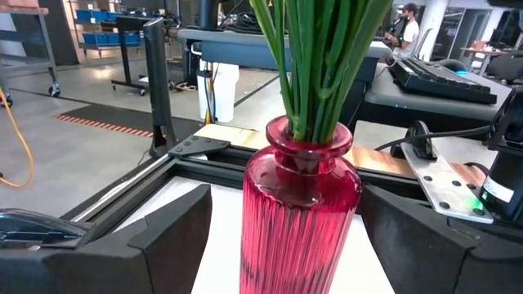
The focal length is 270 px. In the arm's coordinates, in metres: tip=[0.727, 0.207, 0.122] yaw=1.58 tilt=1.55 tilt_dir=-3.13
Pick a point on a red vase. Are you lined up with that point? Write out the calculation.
Red vase: pixel (302, 184)
Going straight down, the gripper lands at: (288, 195)
Error right in the image ≈ 0.005 m
Error up in the image ≈ -0.001 m
Image right, in the arm's axes = (cos(yaw), sin(yaw)) = (cos(1.58), sin(1.58)) = (-0.009, 1.000)
Image up, in the arm's axes = (-sin(yaw), cos(yaw)) = (-1.000, -0.009)
Move = error right × image right + error up × image up = 0.005 × (-0.009, 1.000) + (-0.001) × (-1.000, -0.009) = (0.001, 0.005) m
Target = tip + move = (0.727, 0.207) + (0.001, 0.005) = (0.728, 0.212) m
Length of the move = √(0.001² + 0.005²) = 0.005 m
Lined up (within 0.02 m)? 0.005 < 0.02, so yes
